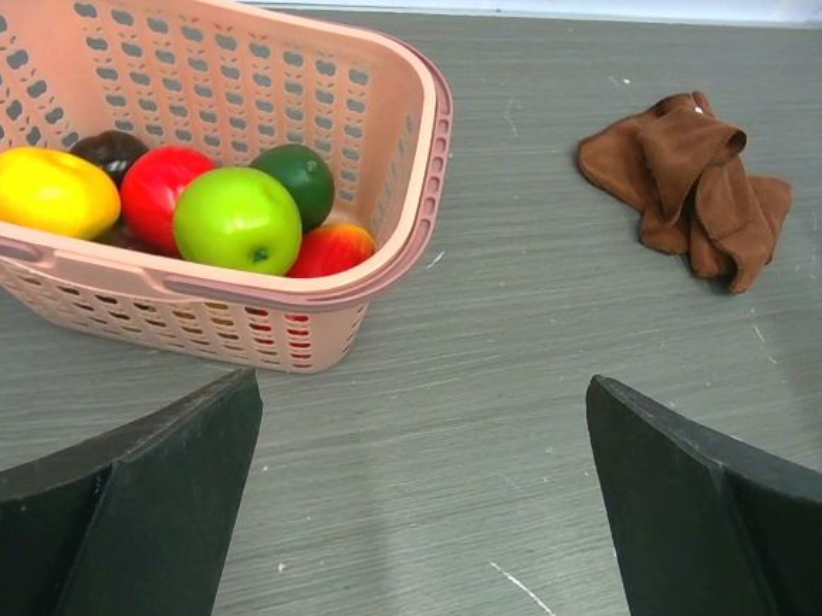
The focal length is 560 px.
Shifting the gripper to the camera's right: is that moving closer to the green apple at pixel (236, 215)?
no

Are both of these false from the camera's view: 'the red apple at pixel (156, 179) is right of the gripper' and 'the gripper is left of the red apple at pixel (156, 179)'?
yes

